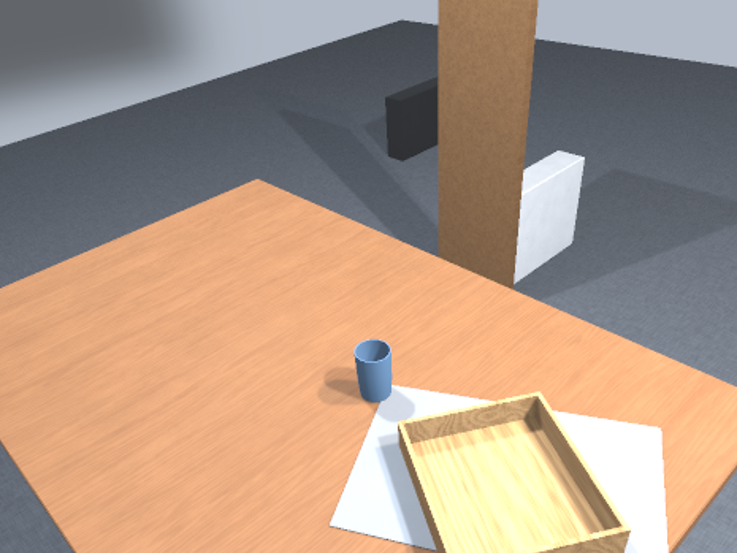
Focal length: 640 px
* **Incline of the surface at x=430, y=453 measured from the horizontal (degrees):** 0
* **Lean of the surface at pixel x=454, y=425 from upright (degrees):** 1
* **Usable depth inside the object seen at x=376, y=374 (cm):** 7.3
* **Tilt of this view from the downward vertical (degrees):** 57
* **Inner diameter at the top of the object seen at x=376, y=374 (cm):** 4.8
